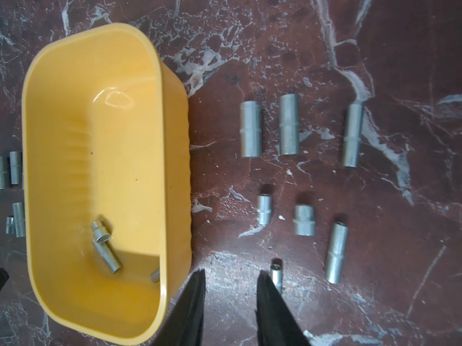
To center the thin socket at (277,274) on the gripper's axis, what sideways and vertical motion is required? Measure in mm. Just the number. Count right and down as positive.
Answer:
(43, 70)
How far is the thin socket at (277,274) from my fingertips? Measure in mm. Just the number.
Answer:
100
